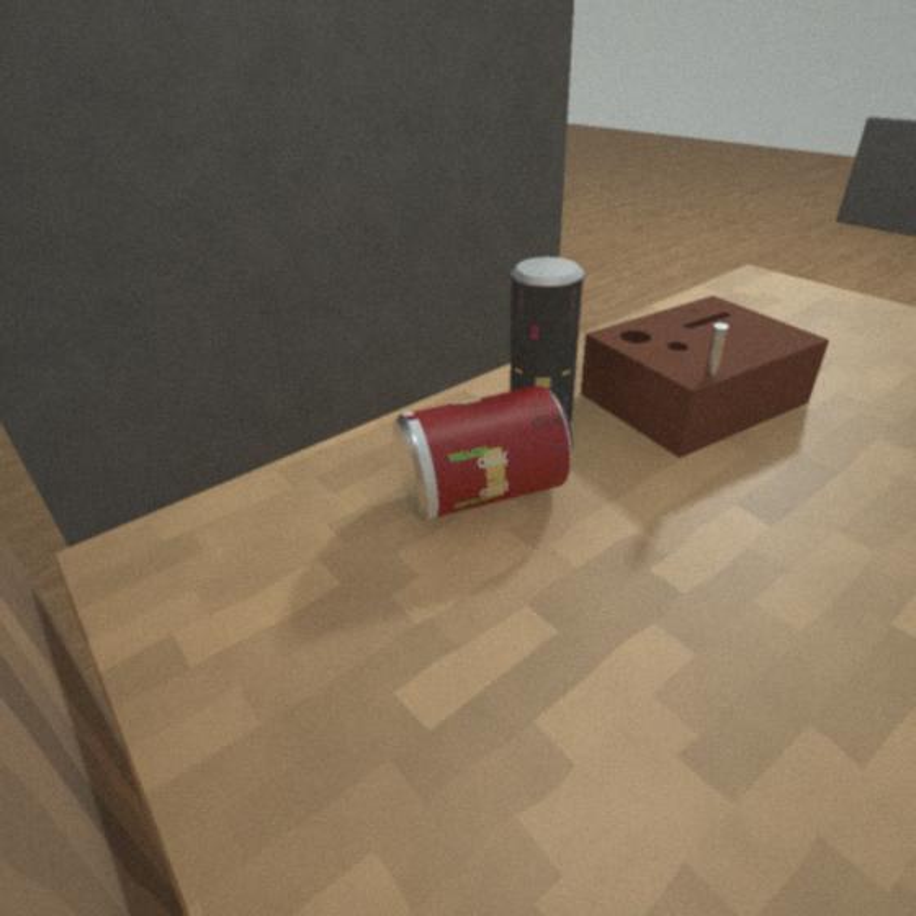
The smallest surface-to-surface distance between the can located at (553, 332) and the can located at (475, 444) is 20 mm.
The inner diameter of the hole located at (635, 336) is 26 mm.
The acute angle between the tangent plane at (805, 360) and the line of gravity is 0 deg.
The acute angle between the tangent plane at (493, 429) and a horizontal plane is 34 deg.
